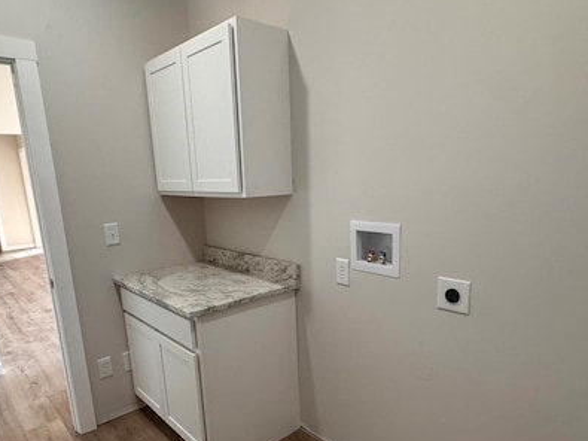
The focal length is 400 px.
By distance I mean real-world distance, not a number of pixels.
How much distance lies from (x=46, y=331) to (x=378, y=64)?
4032 mm

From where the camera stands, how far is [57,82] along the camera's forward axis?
2157mm

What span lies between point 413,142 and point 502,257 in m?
0.53

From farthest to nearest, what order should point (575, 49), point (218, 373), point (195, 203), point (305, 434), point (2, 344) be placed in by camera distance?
point (2, 344) > point (195, 203) > point (305, 434) > point (218, 373) > point (575, 49)

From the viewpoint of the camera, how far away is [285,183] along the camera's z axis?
2025mm

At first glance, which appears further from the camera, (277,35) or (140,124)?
(140,124)

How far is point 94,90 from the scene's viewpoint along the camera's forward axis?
89.5 inches

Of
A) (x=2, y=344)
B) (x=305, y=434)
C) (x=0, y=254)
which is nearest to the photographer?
(x=305, y=434)

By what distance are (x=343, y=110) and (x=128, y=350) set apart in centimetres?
190

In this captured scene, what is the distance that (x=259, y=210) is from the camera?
90.2 inches

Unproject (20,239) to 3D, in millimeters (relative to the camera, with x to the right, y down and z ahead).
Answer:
(-5873, 443, 8536)

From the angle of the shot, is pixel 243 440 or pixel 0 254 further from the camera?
pixel 0 254

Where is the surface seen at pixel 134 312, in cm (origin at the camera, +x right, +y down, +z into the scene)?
(-93, 54, 227)

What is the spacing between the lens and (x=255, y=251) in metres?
2.36

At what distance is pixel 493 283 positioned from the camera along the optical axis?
1.36 meters

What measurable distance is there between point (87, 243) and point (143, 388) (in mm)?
923

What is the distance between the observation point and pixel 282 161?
2.00m

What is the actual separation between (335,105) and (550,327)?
1198 mm

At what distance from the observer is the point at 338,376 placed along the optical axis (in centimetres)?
196

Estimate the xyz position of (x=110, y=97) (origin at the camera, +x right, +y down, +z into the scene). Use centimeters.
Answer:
(-102, -67, 233)

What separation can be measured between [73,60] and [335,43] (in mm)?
1393

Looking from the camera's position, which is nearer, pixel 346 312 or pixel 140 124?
pixel 346 312

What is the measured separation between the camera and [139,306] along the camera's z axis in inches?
86.6
